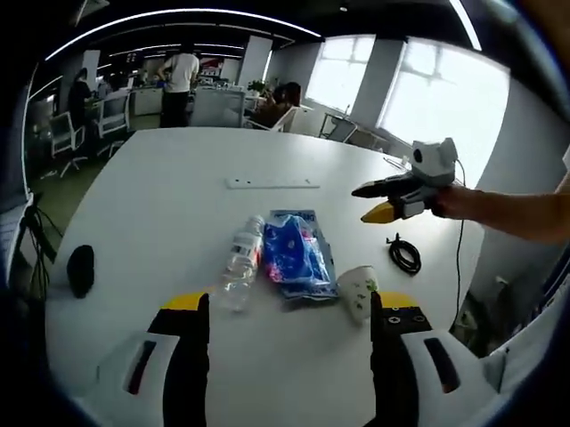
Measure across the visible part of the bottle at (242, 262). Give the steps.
True span ~ 4.2 cm
Edge pixels: (229, 259), (258, 266)
Span in pixels = sqrt((258 - 229)**2 + (266 - 259)**2) = 30 px
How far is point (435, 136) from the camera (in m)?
1.756
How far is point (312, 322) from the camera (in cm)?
25.1
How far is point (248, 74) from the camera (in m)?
4.482
